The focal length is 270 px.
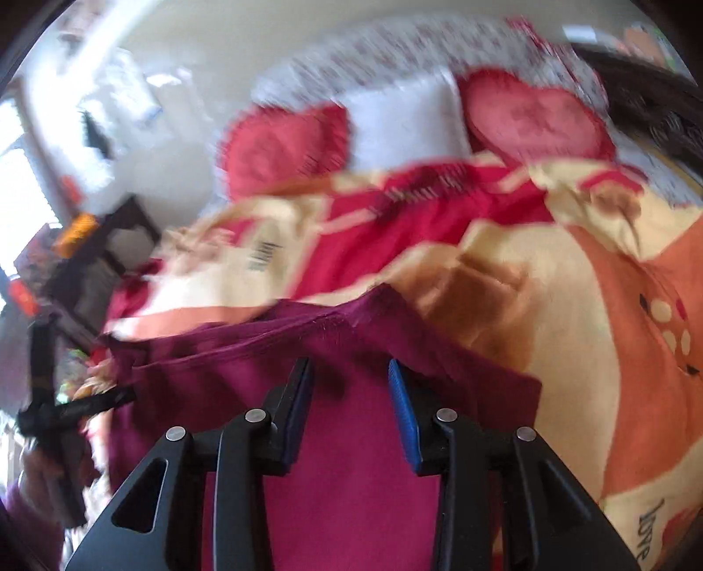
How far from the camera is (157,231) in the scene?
1.448m

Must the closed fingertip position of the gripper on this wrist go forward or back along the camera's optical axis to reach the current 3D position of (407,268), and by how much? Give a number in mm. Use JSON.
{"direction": "forward", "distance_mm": 69}

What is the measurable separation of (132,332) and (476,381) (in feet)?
1.607

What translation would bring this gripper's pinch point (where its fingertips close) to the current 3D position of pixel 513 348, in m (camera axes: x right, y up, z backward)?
(0.099, 0.004, -0.015)

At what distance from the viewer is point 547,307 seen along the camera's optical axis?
150 millimetres

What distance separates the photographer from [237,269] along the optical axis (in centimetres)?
30.5

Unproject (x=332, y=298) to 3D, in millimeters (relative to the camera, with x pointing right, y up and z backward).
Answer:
(-16, -3, -222)

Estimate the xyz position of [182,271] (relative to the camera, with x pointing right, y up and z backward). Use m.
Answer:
(-0.265, 0.037, -0.362)

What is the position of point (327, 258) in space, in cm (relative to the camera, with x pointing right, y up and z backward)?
(-2.5, 3.8, -27.6)

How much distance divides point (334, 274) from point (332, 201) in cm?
18.6

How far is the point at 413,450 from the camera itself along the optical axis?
6.6 cm

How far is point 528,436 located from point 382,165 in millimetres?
561

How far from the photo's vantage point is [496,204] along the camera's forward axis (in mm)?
225

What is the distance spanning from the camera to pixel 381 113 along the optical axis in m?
0.512

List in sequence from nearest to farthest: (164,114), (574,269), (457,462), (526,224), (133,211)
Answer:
(457,462) → (574,269) → (526,224) → (164,114) → (133,211)

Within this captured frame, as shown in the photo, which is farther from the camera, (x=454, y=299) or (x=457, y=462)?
(x=454, y=299)

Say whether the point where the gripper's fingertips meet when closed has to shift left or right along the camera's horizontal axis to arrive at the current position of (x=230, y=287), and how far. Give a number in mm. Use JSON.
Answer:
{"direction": "left", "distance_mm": 141}

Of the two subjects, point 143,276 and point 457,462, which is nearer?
point 457,462

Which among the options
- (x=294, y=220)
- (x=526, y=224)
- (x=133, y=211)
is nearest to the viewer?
(x=526, y=224)

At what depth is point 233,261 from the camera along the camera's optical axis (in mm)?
315

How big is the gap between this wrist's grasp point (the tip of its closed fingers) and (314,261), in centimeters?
18.0

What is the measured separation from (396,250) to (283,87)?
721 millimetres

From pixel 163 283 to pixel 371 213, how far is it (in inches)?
14.82

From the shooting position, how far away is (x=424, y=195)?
0.939ft

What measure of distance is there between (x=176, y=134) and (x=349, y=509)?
153.0 cm

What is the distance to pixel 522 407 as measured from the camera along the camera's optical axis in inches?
4.16

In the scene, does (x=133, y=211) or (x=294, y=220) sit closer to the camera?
(x=294, y=220)
